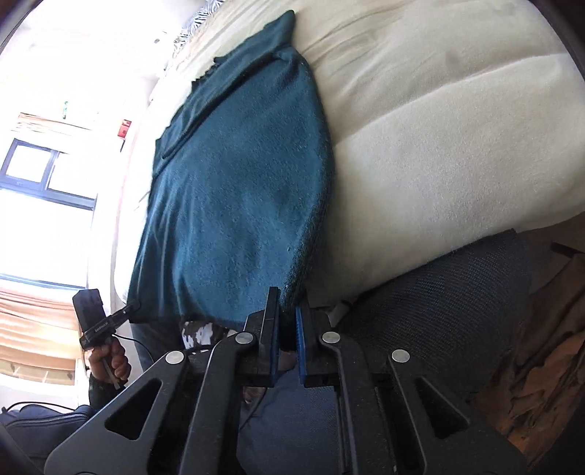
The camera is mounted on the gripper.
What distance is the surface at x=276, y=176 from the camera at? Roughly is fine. about 0.24 m
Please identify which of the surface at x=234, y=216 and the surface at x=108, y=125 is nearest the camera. the surface at x=234, y=216
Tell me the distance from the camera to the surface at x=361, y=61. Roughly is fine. about 0.19 m
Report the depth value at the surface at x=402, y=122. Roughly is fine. about 0.15 m
